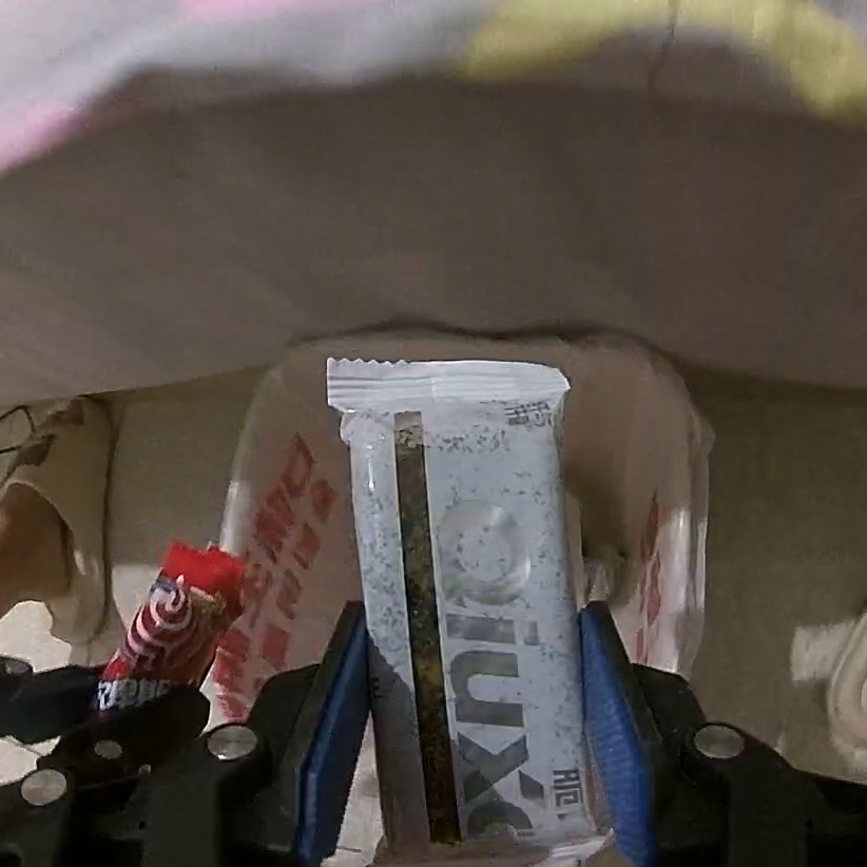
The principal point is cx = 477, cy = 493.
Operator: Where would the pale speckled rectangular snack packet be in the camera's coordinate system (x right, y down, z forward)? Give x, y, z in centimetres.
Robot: (-0.5, -0.4, 12.7)
